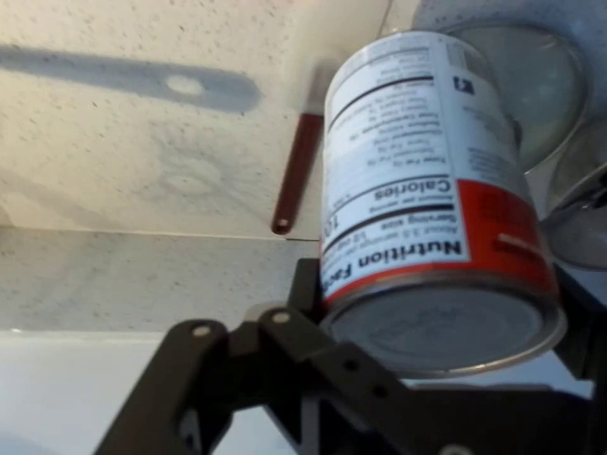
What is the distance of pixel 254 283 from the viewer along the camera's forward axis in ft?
1.535

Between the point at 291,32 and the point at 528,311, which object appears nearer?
the point at 528,311

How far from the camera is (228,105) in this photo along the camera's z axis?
33.0cm

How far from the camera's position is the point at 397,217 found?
0.128 meters

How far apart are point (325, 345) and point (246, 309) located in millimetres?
360

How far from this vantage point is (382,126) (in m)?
0.148

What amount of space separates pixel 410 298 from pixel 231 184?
30.9 centimetres

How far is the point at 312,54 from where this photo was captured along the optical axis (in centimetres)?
29.0

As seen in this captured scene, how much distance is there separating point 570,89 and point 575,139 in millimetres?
38

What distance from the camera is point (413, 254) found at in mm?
121

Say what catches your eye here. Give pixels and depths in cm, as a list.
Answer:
- red-handled utensil (300, 170): 38.5 cm
- tin (398, 151): 14.0 cm

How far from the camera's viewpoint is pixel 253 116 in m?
0.340

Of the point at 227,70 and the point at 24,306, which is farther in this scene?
the point at 24,306

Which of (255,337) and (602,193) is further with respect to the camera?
(602,193)

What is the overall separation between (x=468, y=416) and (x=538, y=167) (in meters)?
0.340

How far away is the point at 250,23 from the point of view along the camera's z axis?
10.80 inches

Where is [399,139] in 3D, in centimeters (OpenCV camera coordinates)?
(3.0, -2.7, 14.2)

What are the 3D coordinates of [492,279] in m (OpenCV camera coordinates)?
(0.049, 0.013, 0.116)
